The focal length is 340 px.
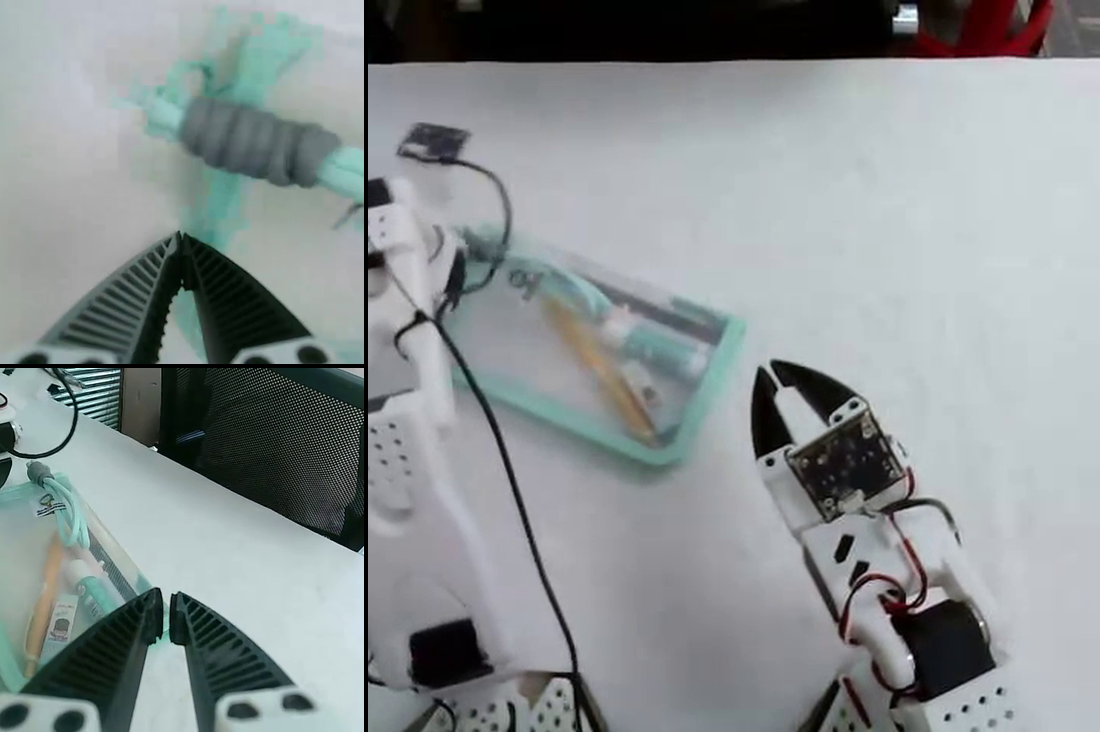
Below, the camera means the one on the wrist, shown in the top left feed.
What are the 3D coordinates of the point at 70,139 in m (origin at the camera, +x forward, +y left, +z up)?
(0.161, 0.051, 0.019)

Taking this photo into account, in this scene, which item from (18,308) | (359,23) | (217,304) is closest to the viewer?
(217,304)

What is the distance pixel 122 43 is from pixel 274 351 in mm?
128

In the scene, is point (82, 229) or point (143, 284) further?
point (82, 229)

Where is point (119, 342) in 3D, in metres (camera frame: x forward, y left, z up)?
(0.084, 0.015, -0.039)

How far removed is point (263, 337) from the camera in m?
0.080

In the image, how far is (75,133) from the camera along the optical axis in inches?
6.28

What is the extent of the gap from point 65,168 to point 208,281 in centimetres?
9.5

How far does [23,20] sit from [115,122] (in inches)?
2.19

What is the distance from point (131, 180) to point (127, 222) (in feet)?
0.072

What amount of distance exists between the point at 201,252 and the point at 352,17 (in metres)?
0.106

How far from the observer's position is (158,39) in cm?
14.3

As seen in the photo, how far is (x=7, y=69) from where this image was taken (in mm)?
155

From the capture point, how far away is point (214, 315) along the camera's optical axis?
89 millimetres

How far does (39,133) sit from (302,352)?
141mm

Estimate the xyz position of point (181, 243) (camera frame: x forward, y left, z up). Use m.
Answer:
(0.131, 0.000, -0.023)

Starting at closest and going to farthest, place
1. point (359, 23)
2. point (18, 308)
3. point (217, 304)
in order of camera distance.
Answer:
point (217, 304), point (359, 23), point (18, 308)

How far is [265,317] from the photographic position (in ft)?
0.279

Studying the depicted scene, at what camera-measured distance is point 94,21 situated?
145mm

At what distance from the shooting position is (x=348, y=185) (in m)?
0.109

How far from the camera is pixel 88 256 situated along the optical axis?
0.178 meters

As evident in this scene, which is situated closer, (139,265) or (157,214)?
(139,265)

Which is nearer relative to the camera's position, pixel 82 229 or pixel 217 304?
pixel 217 304
